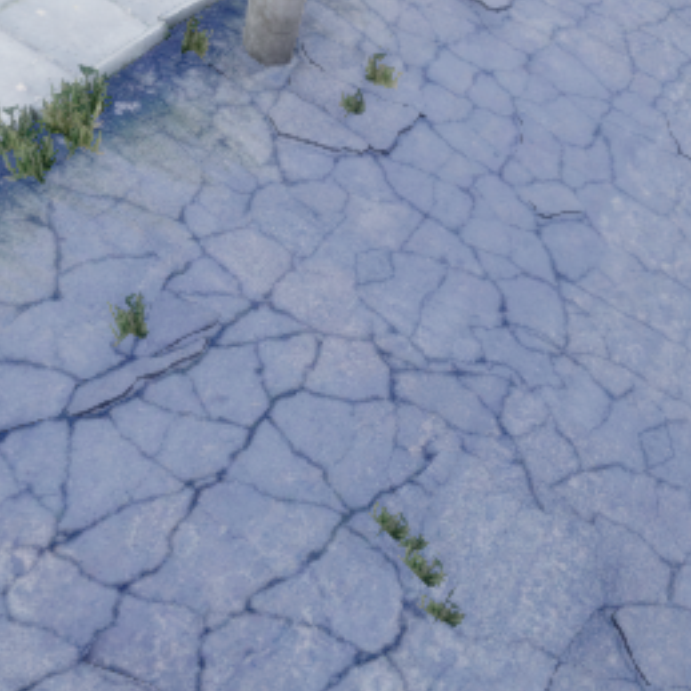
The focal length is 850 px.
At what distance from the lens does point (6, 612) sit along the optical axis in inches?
232

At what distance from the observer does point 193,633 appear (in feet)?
19.5

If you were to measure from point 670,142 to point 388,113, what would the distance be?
3624mm

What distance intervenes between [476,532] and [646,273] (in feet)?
12.1

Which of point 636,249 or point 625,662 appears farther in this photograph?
point 636,249

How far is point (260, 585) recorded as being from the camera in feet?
20.4

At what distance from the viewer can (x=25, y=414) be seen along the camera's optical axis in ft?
21.4

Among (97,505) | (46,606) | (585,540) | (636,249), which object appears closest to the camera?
(46,606)

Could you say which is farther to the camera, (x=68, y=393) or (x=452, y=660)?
(x=68, y=393)

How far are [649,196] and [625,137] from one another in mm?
893

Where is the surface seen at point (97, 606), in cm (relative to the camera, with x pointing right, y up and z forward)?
(-150, -168, 598)

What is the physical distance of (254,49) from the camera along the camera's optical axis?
8.75 m

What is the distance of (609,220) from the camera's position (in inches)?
351

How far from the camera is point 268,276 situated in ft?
24.9

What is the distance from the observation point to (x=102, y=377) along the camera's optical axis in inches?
268

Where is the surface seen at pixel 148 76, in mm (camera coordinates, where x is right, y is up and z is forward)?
(-1691, 2466, 8445)

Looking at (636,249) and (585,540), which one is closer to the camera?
(585,540)

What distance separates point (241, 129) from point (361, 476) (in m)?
3.57

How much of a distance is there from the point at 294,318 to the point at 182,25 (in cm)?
342

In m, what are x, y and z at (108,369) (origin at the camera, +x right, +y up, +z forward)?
(-1.65, -0.18, 6.86)

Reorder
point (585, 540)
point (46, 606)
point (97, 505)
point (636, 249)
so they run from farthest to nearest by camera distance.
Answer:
point (636, 249) → point (585, 540) → point (97, 505) → point (46, 606)

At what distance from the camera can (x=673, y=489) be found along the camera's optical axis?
24.0ft

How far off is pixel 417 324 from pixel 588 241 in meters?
2.33
